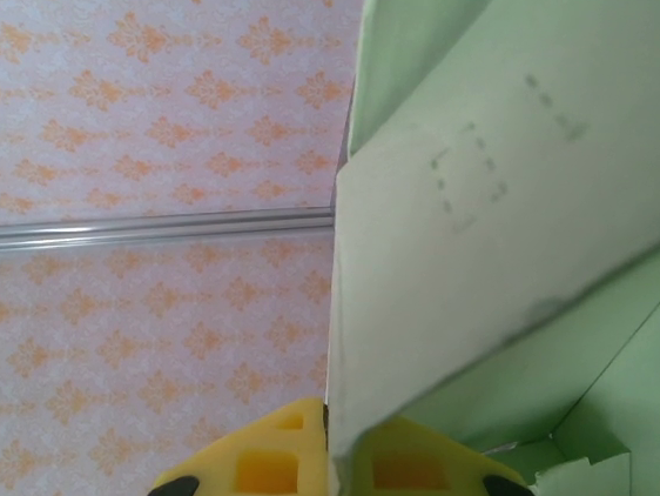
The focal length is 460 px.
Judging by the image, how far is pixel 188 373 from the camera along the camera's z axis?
0.682m

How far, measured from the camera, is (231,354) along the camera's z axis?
0.701 meters

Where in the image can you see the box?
(487, 208)

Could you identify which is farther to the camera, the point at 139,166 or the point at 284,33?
the point at 139,166

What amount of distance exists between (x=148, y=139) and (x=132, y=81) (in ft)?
0.325

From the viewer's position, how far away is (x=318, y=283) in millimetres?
767

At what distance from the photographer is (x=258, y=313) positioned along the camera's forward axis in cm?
73.4

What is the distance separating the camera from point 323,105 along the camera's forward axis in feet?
1.860

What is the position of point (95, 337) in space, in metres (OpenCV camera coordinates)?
(-0.351, 0.135, 0.690)

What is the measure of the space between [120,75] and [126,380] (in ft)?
1.382

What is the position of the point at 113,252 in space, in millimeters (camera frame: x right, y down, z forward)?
(-352, 7, 751)

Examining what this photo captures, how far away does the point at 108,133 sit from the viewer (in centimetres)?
57.1

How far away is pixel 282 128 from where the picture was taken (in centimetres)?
59.9

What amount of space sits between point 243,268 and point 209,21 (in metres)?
0.408

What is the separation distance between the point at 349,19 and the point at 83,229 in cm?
53.7

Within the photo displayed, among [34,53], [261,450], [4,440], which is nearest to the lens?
[261,450]

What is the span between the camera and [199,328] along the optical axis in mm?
713

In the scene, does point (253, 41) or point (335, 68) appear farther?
point (335, 68)
